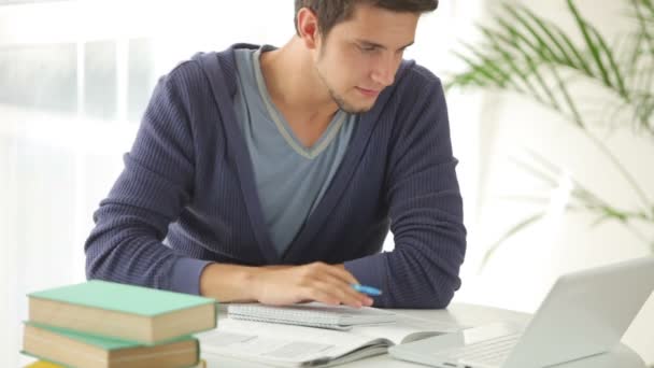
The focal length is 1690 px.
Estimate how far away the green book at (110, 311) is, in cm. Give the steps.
Edge pixels: (27, 296), (215, 326)
True size ~ 19.5 cm
Size in the image = sqrt((215 - 27)**2 + (326 - 296)**2) = 190 px
Depth = focal length * true size / size in the image = 1690 * 19.5 / 190 = 173.4 cm
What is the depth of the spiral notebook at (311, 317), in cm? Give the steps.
Edge pixels: (225, 306), (395, 320)
True size ~ 21.3 cm
Size in the image = sqrt((395 - 225)**2 + (320 - 306)**2) = 171 px
Depth = focal length * true size / size in the image = 1690 * 21.3 / 171 = 210.5 cm
